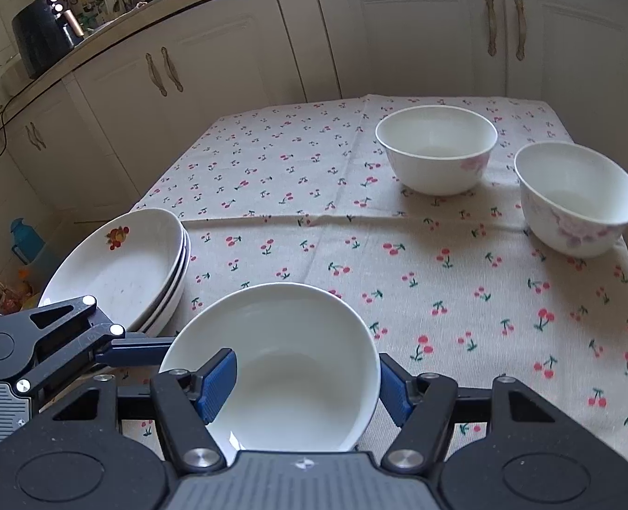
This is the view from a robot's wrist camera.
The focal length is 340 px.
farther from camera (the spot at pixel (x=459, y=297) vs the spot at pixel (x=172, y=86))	spot at pixel (x=172, y=86)
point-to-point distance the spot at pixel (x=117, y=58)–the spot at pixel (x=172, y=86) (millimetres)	211
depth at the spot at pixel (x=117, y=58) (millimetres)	757
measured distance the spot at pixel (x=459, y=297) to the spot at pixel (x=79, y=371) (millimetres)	233
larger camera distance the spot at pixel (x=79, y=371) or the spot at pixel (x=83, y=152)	spot at pixel (x=83, y=152)
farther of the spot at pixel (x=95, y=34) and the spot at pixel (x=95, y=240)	spot at pixel (x=95, y=34)
